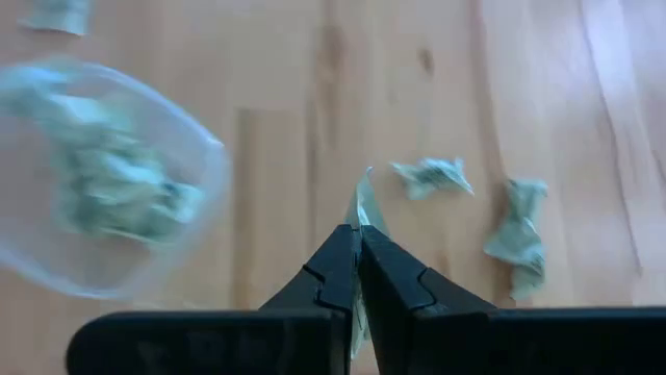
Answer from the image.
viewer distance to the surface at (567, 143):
24.6 cm
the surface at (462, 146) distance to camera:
23.0 cm
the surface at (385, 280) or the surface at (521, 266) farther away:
The surface at (521, 266)
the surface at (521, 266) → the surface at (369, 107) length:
13.6 cm
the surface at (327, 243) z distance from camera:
9.1 cm
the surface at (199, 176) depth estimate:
19.5 cm
